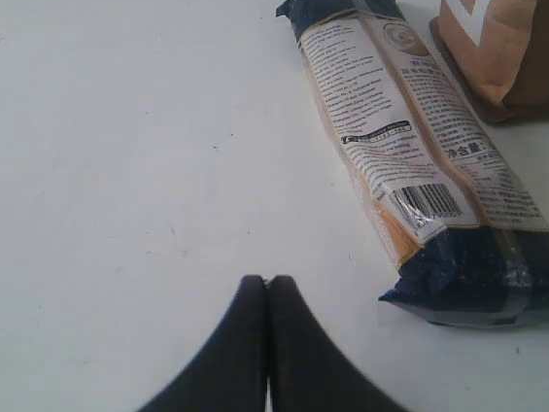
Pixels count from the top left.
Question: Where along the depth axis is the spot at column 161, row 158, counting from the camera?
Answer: 311 millimeters

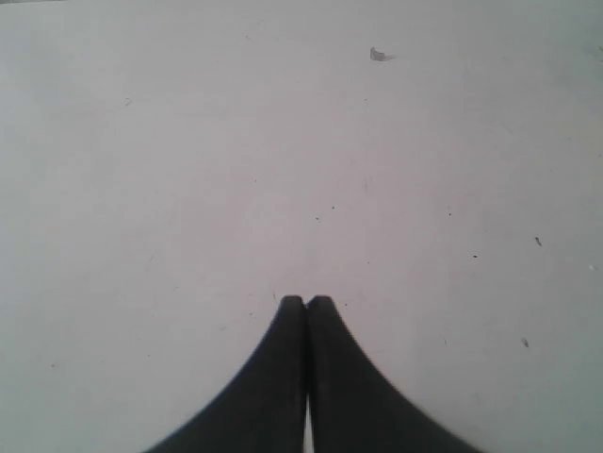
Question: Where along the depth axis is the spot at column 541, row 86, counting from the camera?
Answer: 412 millimeters

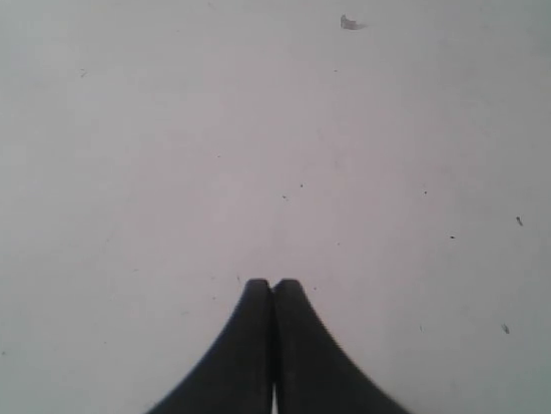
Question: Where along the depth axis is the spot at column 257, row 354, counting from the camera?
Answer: 85 millimeters

